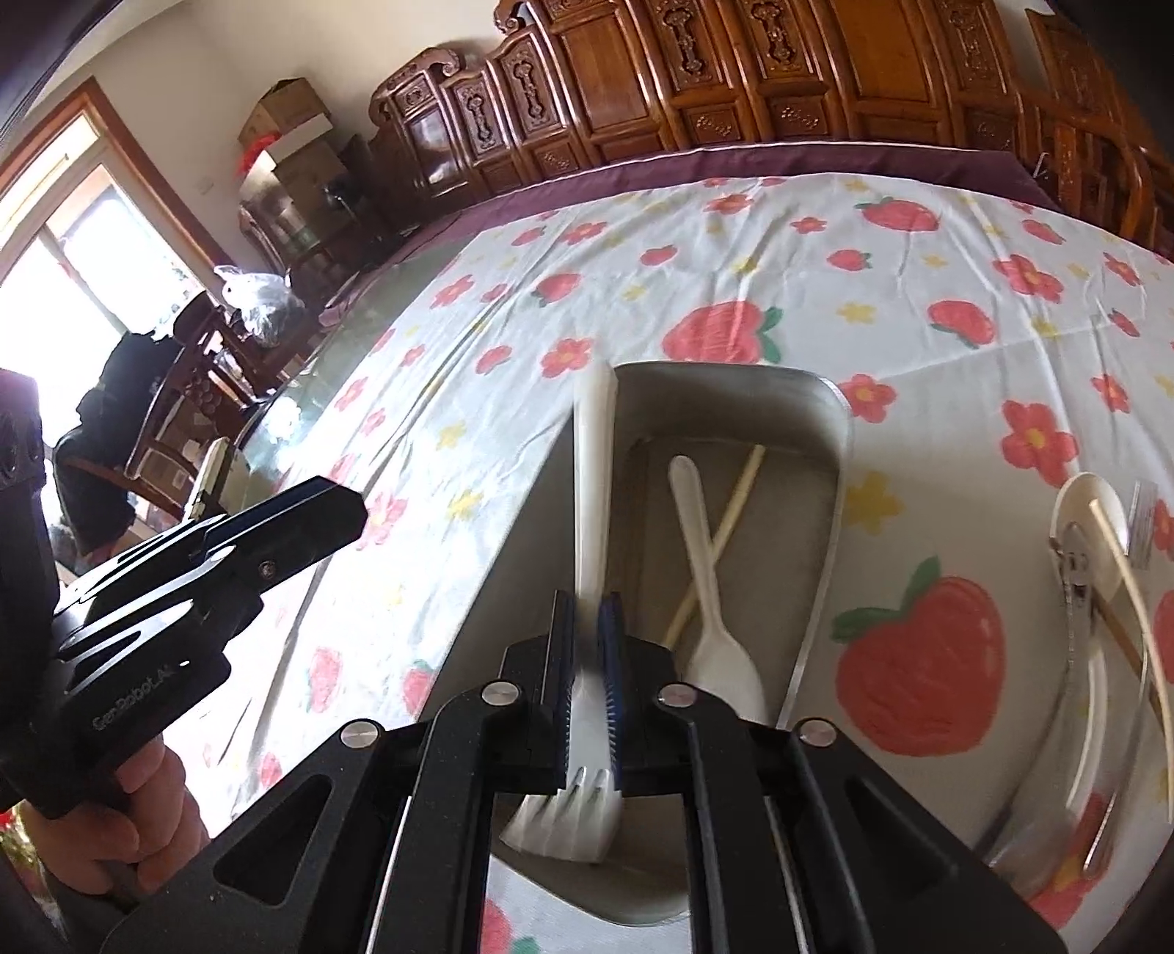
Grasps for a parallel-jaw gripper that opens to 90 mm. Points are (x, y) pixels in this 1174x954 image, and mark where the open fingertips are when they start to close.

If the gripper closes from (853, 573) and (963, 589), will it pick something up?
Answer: No

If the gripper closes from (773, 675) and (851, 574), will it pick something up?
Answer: No

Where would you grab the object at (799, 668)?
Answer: [[787, 599], [851, 613]]

